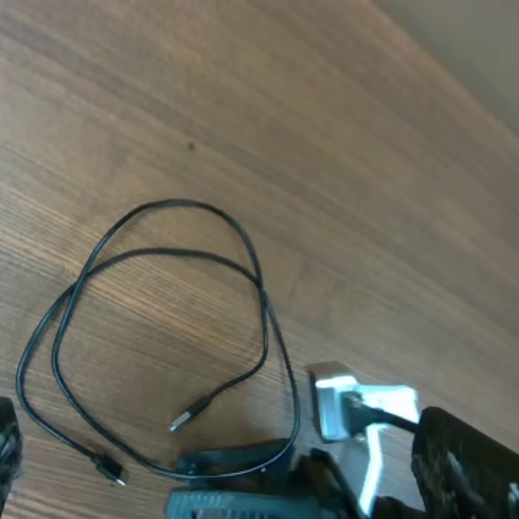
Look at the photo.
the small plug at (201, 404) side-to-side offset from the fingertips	left by 1.5 centimetres
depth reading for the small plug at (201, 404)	32.0 centimetres
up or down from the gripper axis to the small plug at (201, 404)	down
